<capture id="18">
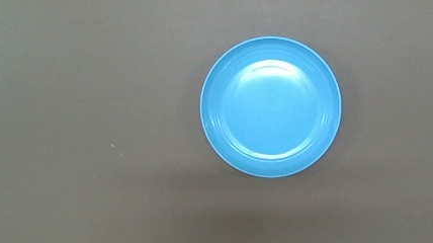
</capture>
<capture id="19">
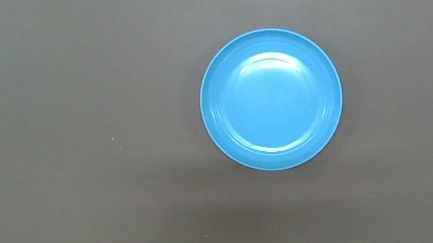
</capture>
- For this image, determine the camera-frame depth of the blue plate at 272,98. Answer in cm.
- Roughly 56 cm.
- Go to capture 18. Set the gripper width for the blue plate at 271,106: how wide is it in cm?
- Roughly 20 cm.
